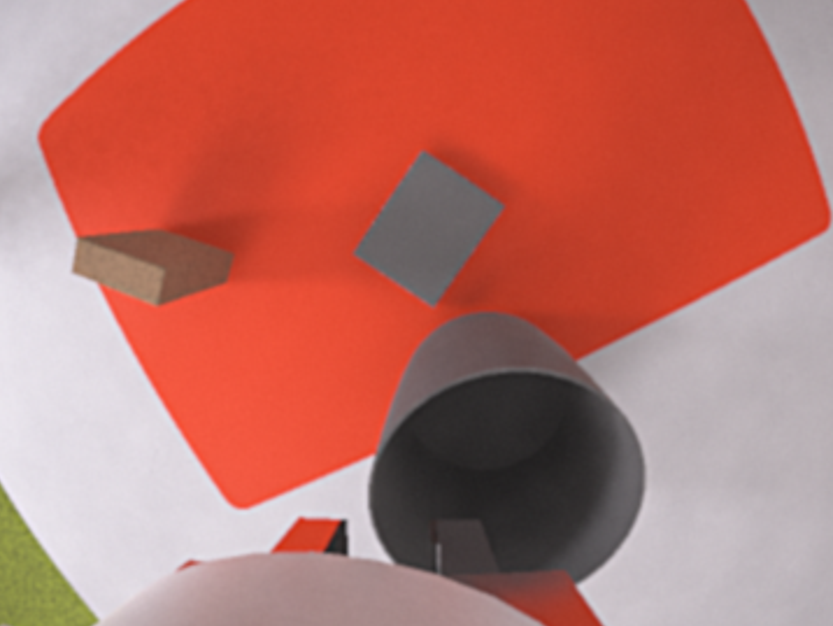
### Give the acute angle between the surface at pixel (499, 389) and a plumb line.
90 degrees

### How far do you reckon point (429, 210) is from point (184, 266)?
12.1 centimeters

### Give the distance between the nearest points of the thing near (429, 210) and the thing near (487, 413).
1.1 centimeters

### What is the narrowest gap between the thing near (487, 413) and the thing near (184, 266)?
11.0 centimeters

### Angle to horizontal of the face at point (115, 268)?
0 degrees

